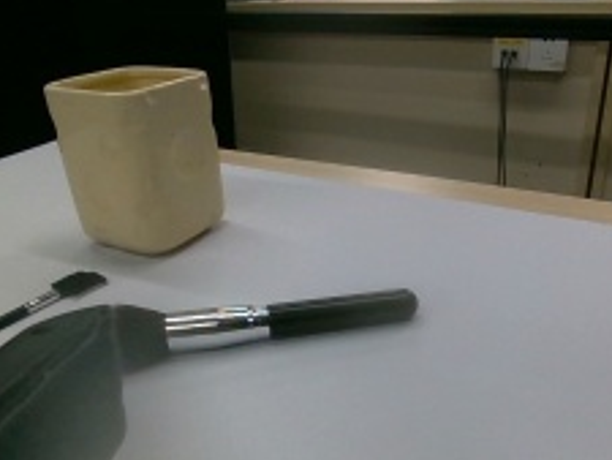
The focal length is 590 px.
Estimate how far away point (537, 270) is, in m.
0.36
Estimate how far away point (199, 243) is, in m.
0.42
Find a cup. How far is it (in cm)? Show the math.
Position in the image: (129, 112)
Opposite edges: (69, 174), (216, 145)
Size in pixels = √((216 - 69)² + (174 - 145)²) = 150 px
Physical size ≈ 9.6 cm
Depth = focal length × physical size / size in pixels = 590 × 9.6 / 150 = 37.8 cm
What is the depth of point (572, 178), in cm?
148.7
